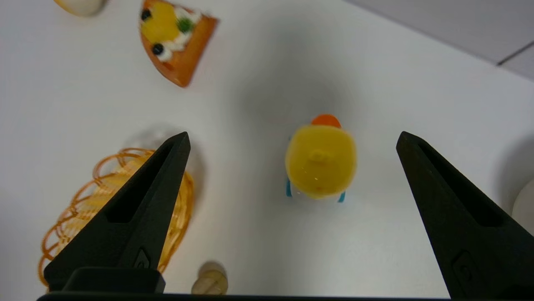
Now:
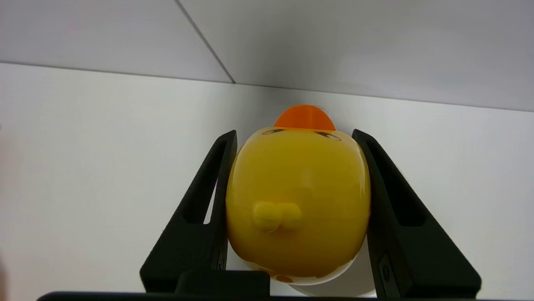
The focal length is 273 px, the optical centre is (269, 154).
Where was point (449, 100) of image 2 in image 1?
out of view
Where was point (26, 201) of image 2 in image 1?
[233, 113]
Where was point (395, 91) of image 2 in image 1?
out of view
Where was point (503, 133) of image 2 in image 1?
out of view
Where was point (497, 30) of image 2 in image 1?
out of view
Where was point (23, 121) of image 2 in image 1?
[239, 32]
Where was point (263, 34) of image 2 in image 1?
out of view
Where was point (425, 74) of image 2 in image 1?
out of view
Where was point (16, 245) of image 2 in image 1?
[217, 150]
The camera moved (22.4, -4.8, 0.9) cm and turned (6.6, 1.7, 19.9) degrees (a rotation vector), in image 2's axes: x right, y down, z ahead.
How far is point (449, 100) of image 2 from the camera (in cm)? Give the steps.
In image 1: out of view, so can't triangulate
Depth by eye ≈ 25.5 cm
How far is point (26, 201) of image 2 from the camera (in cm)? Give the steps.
In image 1: (233, 113)
Lens distortion: small
Corrected for the turn = (233, 113) rotated by (-6.6, -1.7, -19.9) degrees = (219, 160)
Shift in x = 219 - 26 = 193 px
Pixels from centre = 219 - 269 = -50 px
Depth = (focal length · move right - pixels from centre · move ahead) / shift = (273 · 22.4 - (-50) · 0.9) / 193 = (6115.2 - (-45)) / 193 = 6160.2 / 193 = 31.9 cm
